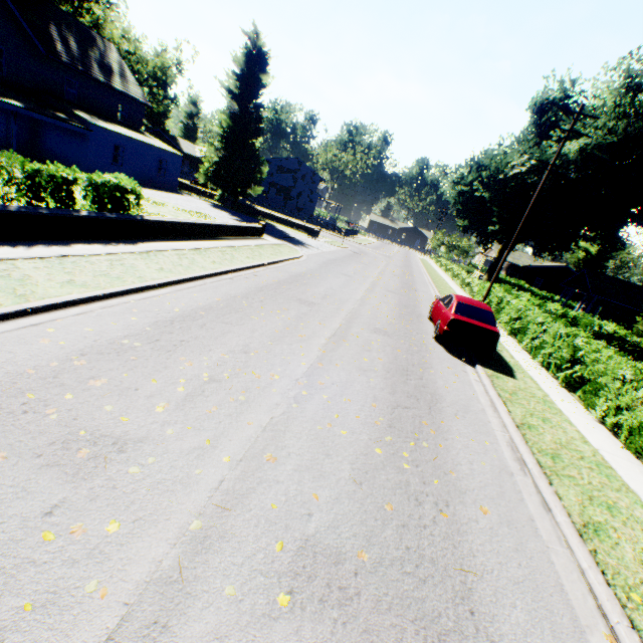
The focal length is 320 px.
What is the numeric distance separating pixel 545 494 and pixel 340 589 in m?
4.03

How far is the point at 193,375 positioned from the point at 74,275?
4.13 meters

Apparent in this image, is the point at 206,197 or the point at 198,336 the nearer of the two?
the point at 198,336

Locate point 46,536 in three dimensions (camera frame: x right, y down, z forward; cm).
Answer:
(-220, 171, 257)

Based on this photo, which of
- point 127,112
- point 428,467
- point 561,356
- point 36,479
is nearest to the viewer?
point 36,479

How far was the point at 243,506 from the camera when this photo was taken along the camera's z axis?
11.0 feet

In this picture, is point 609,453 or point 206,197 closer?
point 609,453

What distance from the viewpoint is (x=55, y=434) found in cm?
344

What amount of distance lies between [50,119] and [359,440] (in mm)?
28083

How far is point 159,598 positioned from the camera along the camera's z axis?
96.3 inches

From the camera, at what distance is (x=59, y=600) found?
2264mm

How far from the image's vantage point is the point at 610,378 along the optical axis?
9.33 m

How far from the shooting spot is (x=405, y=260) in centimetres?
4444

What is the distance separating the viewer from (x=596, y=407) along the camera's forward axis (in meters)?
8.97

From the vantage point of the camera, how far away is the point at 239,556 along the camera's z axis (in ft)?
9.51

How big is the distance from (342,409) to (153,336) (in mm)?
3677

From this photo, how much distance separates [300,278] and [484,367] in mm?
7877

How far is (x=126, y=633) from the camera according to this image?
221 centimetres

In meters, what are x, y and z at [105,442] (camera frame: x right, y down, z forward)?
(-2.37, 1.33, 3.54)

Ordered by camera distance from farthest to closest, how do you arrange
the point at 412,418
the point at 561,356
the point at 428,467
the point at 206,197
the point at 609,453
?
the point at 206,197, the point at 561,356, the point at 609,453, the point at 412,418, the point at 428,467

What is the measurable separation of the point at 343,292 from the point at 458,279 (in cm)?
2542

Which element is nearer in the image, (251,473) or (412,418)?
(251,473)

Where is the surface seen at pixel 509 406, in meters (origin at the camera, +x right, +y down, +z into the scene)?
(4.60, 2.07, 7.85)
